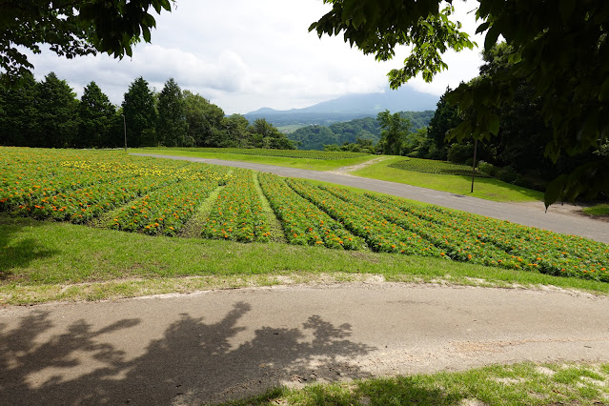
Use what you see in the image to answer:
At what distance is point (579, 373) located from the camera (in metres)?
4.59

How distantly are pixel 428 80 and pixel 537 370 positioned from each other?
5.96 m

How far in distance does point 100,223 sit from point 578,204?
37.1 meters

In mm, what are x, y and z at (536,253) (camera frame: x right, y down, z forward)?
(8904, 1924, 11719)

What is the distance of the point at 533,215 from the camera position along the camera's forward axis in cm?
2320

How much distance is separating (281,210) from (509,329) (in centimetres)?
1092

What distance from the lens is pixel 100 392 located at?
153 inches

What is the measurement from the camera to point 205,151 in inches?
2744

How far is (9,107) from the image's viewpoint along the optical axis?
5981cm

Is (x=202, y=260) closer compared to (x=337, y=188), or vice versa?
(x=202, y=260)

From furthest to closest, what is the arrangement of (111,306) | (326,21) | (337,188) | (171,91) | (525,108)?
(171,91) > (525,108) > (337,188) > (111,306) > (326,21)

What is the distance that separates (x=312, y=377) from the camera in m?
4.38

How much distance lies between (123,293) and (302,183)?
22068mm

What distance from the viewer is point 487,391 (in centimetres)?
404

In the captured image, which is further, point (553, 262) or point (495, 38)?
point (553, 262)

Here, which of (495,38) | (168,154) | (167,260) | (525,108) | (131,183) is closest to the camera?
(495,38)

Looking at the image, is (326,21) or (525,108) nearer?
(326,21)

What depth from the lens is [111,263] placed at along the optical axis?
787 cm

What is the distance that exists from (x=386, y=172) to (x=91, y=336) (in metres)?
44.2

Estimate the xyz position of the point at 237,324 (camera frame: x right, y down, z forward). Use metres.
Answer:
(-1.24, 2.26, 5.67)

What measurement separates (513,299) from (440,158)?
58138 mm

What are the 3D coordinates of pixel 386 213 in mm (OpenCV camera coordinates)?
(4525, 605, 16828)

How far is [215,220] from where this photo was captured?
41.2 ft
